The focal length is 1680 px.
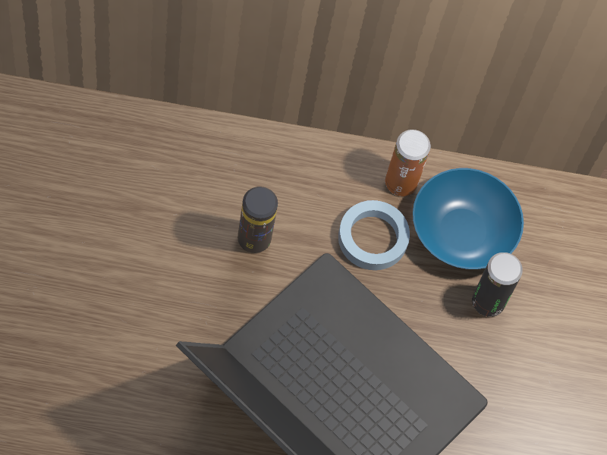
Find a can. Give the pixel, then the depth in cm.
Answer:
(407, 162), 258.4 cm

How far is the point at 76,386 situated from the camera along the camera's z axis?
250.3cm

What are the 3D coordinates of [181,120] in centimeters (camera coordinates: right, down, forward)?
(-19.7, -17.3, 271.3)

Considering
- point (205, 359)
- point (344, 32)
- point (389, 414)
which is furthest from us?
point (344, 32)

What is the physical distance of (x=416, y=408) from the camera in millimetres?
2527

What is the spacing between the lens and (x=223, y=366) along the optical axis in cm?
241.1

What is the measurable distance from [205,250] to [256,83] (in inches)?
29.12

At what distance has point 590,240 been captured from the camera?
269.1 centimetres

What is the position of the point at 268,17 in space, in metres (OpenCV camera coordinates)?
(-0.063, -0.384, 3.067)

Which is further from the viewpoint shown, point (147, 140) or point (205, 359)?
point (147, 140)

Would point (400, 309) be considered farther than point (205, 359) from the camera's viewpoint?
Yes

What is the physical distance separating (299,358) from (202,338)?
0.15 metres

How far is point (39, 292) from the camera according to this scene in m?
2.56

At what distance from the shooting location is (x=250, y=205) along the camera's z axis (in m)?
2.51

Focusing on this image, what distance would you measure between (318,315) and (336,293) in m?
0.05

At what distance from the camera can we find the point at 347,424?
250.5cm

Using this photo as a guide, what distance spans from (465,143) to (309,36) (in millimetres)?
456

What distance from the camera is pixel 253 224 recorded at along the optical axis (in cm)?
253.0
